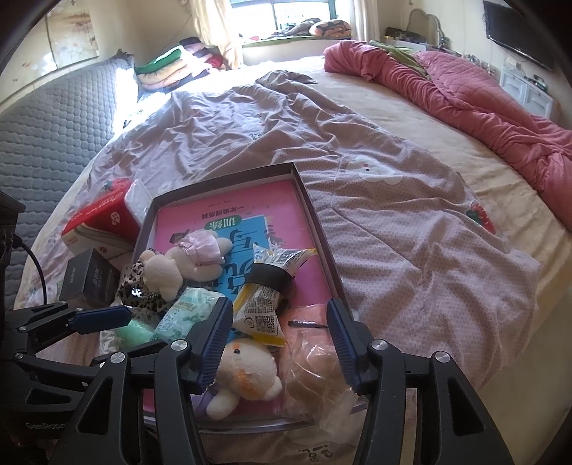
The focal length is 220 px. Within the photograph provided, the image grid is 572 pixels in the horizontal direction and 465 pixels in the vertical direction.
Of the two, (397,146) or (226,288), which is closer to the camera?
(226,288)

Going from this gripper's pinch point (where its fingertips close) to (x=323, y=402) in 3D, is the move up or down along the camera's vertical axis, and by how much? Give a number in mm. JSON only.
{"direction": "down", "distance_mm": 57}

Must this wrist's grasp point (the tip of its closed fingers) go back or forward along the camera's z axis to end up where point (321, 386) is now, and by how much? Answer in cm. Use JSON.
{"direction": "back", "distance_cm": 1.9}

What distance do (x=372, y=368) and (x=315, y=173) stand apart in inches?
11.94

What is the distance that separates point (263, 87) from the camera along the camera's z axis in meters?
0.61

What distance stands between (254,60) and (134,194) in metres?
2.73

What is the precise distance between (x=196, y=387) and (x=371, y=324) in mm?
168

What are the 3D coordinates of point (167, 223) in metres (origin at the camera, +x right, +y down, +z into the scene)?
(-0.169, -0.031, 0.295)

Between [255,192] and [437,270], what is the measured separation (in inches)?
10.14

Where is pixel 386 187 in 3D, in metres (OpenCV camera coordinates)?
(0.145, -0.079, 0.276)

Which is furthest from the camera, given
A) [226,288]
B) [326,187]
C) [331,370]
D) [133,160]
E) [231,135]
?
[133,160]

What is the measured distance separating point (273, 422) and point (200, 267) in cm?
16.2

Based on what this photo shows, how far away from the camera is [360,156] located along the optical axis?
33.7 centimetres

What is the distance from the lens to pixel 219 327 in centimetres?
9.7

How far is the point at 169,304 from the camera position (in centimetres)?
19.4

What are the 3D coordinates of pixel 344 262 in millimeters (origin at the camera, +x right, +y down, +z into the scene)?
(66, 19, 228)

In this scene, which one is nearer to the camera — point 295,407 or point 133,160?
point 295,407

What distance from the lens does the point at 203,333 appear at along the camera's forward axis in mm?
87

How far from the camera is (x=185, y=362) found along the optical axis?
7.1 centimetres

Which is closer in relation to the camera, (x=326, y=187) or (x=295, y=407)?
(x=295, y=407)

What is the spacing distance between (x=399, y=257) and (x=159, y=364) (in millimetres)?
234

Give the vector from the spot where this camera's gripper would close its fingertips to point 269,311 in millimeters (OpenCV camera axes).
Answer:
(-11, 16, 41)

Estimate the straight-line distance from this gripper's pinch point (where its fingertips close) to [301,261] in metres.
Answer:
0.07

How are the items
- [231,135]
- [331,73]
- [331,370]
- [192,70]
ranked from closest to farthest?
1. [331,370]
2. [231,135]
3. [331,73]
4. [192,70]

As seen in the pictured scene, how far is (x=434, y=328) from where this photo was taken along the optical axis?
0.551ft

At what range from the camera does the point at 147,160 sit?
1.557 feet

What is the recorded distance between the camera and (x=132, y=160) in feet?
1.62
